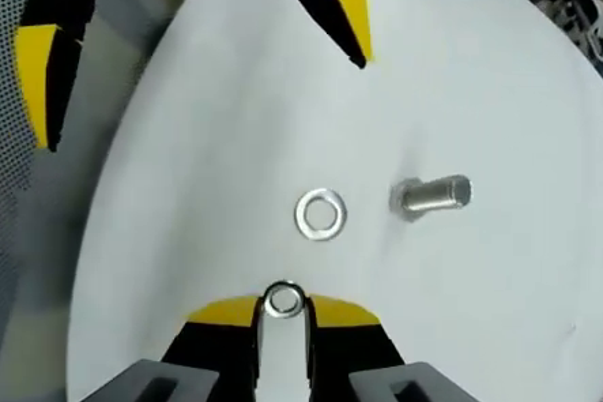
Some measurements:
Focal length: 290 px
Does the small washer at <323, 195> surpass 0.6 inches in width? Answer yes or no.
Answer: Yes
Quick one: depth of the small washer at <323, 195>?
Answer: 19.2 centimetres
